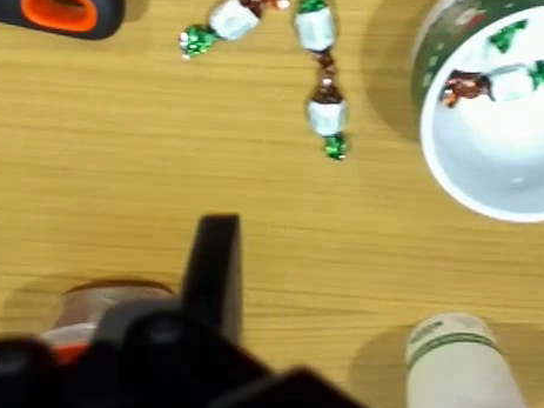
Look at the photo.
> Checking: how far is the spot at [452, 42] from my camera right now (inches)? Digits only.
15.2
> Looking at this photo, what's the depth of the spot at [444, 272] (inches)? Digits only.
22.2
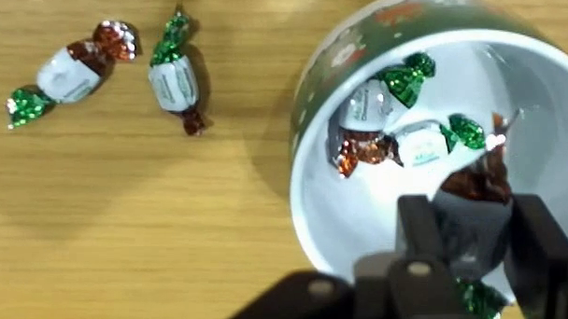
> Checking: how far is the held sweet @ [474, 239] from my camera right now (inches)? Digits only.
6.3
> Looking at this photo, what's the depth of the spot at [259, 7] (inches)? Digits only.
11.5
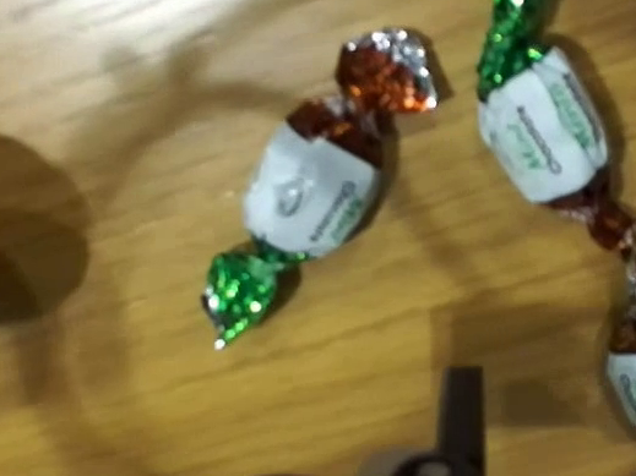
> Checking: how far is the spot at [98, 383] from my camera right now (inches)? Digits only.
7.5
> Looking at this photo, what's the depth of the spot at [525, 151] (inches)? Digits only.
5.8
